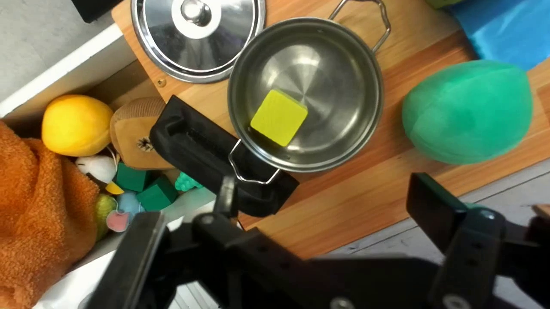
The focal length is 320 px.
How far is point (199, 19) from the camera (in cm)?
24.0
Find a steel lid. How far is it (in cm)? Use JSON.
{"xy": [219, 47], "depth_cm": 24.5}
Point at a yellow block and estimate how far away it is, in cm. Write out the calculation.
Pixel: (279, 118)
Edge pixels: (266, 137), (292, 97)
Apparent size = √((292 - 266)² + (137 - 97)²) = 48 px
Actual size ≈ 3.4 cm
Depth = focal length · actual size / apparent size = 320 · 3.4 / 48 = 22.7 cm
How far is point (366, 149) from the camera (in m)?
0.26
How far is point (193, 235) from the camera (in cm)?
11.1
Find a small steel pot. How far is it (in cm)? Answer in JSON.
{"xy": [339, 98], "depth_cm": 24.5}
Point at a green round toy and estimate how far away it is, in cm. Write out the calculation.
Pixel: (468, 112)
Edge pixels: (458, 64), (478, 162)
Apparent size = √((478 - 458)² + (162 - 64)²) = 100 px
Actual size ≈ 6.6 cm
Depth = focal length · actual size / apparent size = 320 · 6.6 / 100 = 21.1 cm
